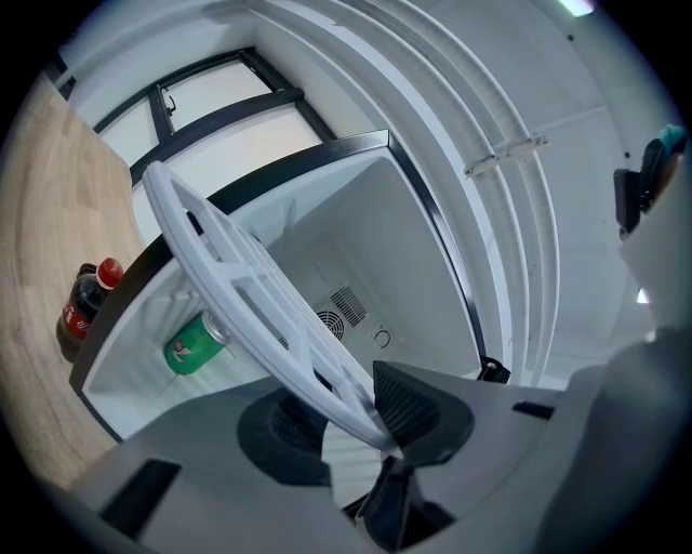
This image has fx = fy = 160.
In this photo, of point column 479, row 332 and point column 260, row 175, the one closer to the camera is point column 260, row 175.
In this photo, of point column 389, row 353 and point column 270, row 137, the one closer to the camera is point column 389, row 353.
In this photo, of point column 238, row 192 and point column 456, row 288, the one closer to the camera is point column 238, row 192.
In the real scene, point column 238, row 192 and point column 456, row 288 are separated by 235 millimeters, point to point.
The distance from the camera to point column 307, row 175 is 109 millimeters.
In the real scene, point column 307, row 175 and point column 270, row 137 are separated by 966 millimeters, point to point.
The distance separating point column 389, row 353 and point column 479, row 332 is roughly 230 millimeters.
